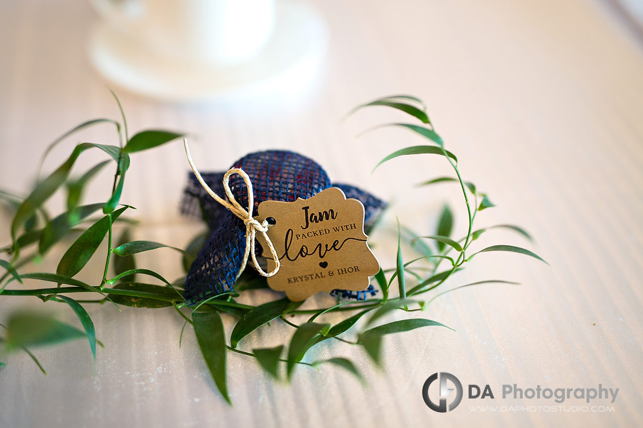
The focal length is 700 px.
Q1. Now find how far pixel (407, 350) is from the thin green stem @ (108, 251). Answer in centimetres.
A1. about 15.4 centimetres

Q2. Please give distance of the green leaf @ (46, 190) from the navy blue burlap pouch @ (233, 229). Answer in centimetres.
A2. about 8.8 centimetres

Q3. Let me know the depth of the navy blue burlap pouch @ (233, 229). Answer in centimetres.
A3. about 33.1 centimetres

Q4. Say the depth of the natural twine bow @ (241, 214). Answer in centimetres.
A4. about 32.3 centimetres

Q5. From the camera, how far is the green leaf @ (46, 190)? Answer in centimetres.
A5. about 27.8 centimetres

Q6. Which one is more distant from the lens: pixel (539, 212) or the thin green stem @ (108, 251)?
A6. pixel (539, 212)

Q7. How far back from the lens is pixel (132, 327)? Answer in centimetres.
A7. about 35.6 centimetres

